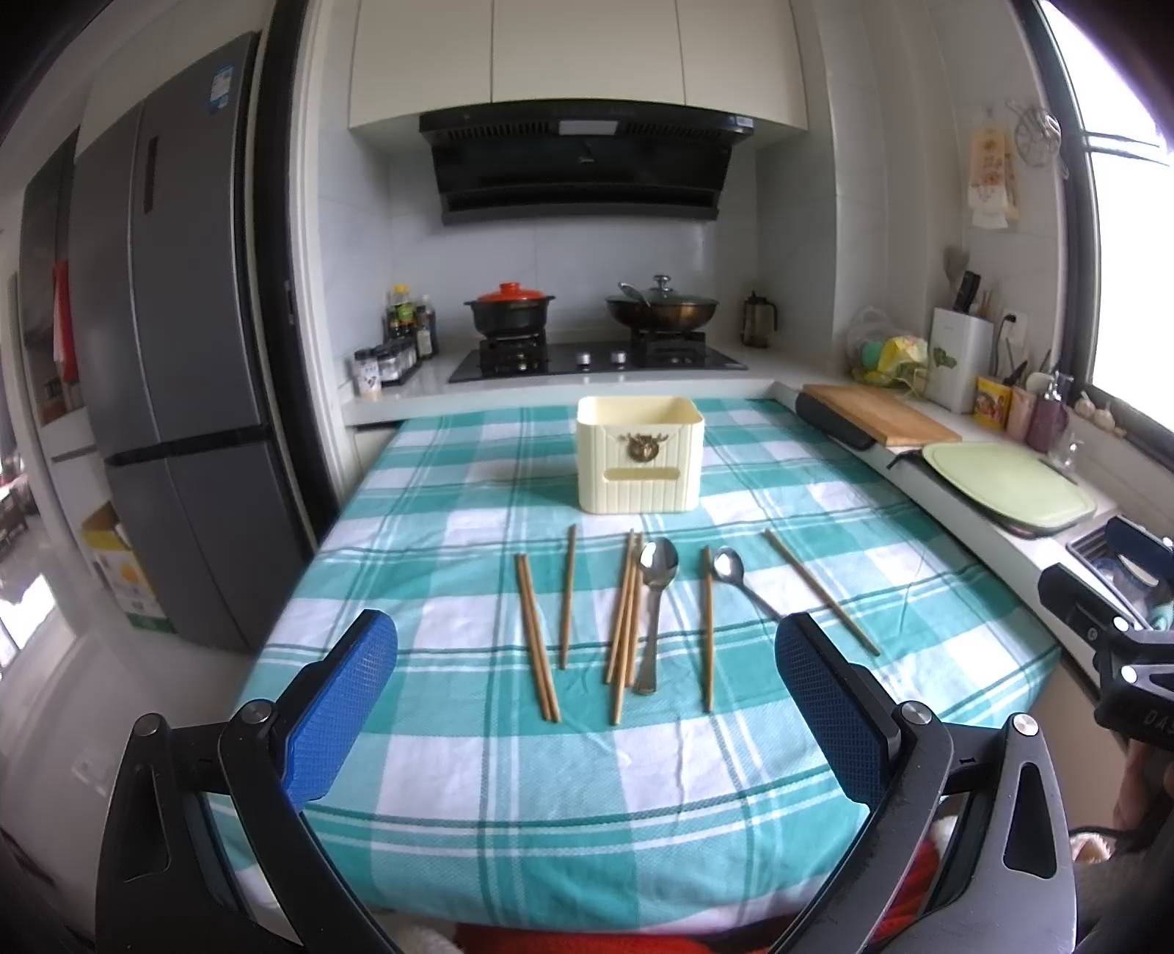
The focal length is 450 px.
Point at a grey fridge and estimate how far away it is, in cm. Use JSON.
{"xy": [210, 415], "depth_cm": 84.0}
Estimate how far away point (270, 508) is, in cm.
95.9
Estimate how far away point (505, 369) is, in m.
1.133
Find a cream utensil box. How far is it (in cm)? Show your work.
Position in the image: (637, 448)
Opposite edges: (577, 455), (701, 455)
Span in pixels = 701 - 577 = 124 px
Real span: about 15.9 cm
Depth = focal length * real span / span in pixels = 450 * 15.9 / 124 = 57.7 cm
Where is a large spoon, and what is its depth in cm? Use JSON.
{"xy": [658, 558], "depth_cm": 48.6}
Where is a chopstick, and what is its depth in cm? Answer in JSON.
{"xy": [829, 601], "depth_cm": 42.2}
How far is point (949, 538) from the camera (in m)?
0.492
